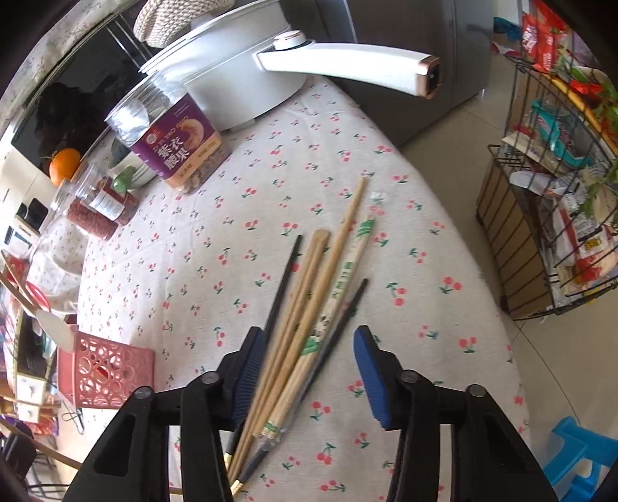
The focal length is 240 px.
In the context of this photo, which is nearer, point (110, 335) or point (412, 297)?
point (412, 297)

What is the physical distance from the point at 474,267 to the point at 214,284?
0.740 feet

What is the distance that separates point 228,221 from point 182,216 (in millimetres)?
80

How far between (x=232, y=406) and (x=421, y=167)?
0.65 meters

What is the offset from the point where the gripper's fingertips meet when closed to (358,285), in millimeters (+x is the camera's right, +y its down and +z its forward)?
(34, -26, 44)

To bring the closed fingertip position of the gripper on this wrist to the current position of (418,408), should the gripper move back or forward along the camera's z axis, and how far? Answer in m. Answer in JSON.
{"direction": "back", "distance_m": 0.069}

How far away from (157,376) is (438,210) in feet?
1.03

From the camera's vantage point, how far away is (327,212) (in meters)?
0.20

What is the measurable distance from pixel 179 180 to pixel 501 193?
0.49 m

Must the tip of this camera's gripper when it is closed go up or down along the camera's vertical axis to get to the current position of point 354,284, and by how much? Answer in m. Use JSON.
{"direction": "up", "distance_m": 0.027}

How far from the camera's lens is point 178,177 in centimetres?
24.3

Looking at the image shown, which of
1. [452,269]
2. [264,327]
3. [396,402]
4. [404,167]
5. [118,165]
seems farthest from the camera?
[118,165]

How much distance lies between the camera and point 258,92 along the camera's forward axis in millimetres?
245

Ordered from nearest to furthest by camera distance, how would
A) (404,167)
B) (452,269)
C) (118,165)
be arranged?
(452,269), (404,167), (118,165)

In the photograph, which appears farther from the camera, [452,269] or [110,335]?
[110,335]

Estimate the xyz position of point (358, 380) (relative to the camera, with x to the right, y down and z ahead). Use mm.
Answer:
(33, 74, 148)

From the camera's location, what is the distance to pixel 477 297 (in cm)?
14.1

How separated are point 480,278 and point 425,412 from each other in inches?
5.31

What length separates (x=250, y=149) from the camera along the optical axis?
0.27 metres

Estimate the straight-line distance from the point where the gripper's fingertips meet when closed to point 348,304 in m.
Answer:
0.05

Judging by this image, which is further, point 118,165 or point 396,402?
point 118,165

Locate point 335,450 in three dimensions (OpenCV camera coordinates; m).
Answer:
(0.017, 0.124, 0.131)

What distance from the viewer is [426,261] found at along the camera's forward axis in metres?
0.16

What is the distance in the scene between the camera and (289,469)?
0.13 meters

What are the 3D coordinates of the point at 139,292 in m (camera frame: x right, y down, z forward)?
(-0.218, 0.027, 0.245)

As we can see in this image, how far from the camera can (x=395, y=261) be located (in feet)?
0.56

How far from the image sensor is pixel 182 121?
0.20m
